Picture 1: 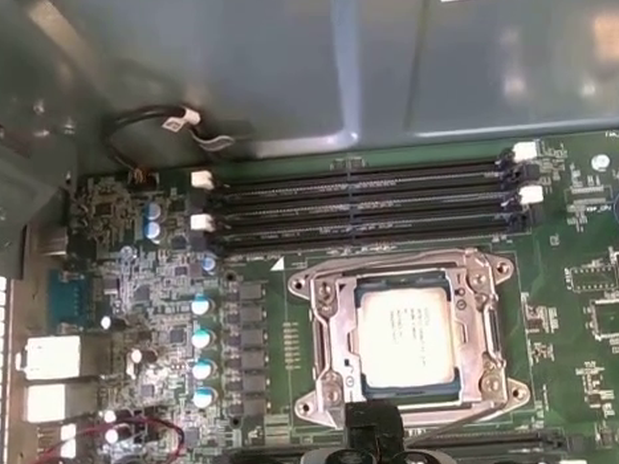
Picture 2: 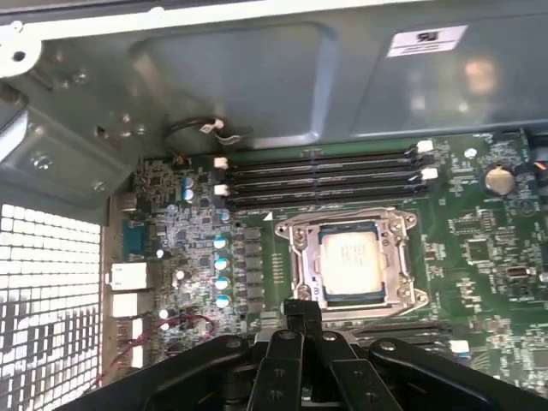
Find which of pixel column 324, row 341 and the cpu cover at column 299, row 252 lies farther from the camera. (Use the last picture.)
the cpu cover at column 299, row 252

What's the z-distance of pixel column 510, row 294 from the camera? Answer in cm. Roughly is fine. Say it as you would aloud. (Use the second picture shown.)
twenty-three centimetres

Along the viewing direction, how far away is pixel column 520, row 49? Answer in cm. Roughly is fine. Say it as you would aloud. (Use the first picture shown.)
eighteen centimetres

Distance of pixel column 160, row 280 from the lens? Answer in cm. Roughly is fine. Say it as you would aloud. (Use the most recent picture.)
twenty-five centimetres

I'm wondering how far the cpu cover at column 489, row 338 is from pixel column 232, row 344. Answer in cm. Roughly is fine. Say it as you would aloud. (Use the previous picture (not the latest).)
eleven centimetres

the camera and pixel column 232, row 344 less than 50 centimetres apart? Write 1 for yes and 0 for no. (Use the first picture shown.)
1

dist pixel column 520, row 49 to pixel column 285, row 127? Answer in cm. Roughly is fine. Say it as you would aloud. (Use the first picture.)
ten centimetres

